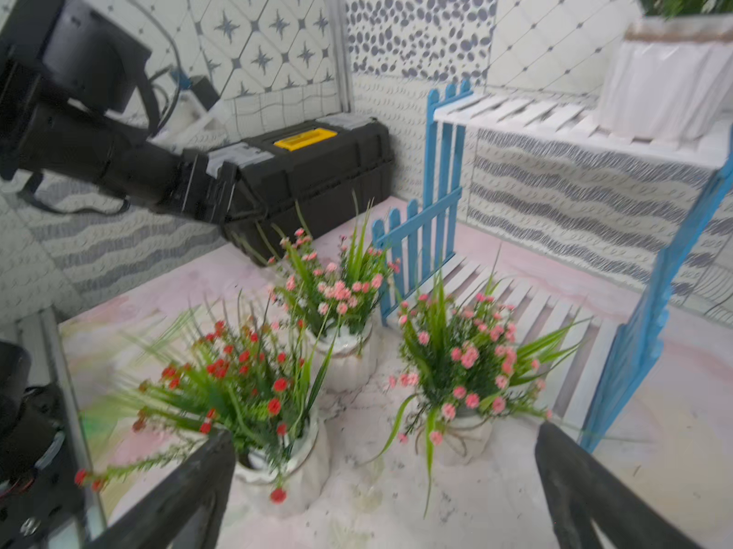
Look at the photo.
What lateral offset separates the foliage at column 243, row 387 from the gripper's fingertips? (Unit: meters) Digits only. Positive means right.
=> -0.116
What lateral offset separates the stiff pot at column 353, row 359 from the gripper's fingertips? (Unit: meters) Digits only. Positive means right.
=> -0.036
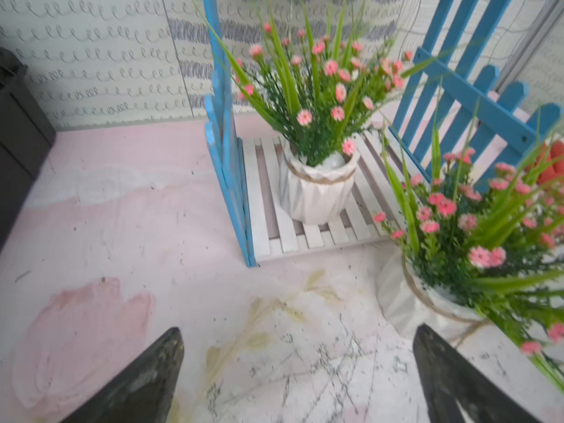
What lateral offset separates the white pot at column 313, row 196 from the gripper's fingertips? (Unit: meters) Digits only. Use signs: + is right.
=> +0.016
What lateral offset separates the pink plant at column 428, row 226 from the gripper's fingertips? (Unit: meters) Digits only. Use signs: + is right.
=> +0.079
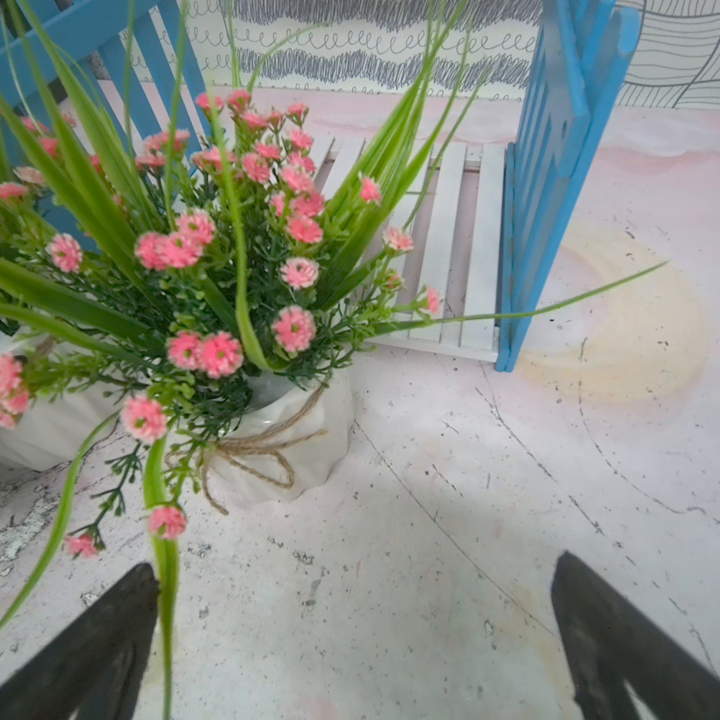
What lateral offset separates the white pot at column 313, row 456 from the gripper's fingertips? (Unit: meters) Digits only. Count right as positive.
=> -0.019
